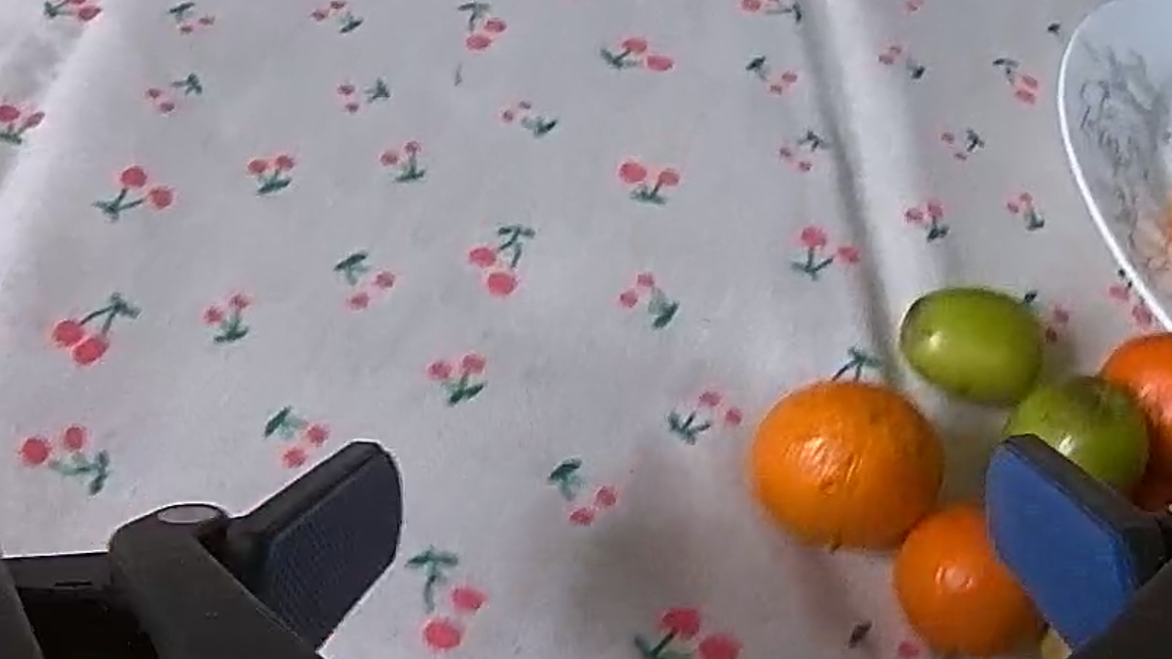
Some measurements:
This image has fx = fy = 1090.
- If you stood behind the camera looking the way it points, which hand would be on the side of the orange seen at (840, 458): right or left?
- right
- To slide the orange seen at (840, 458) to the horizontal centre of the photo, which way should it move, right or left?
- left
- When a scanner sweeps this picture from top to bottom, does it reach the green fruit seen at (970, 341) earlier than the orange seen at (840, 458)?
- yes
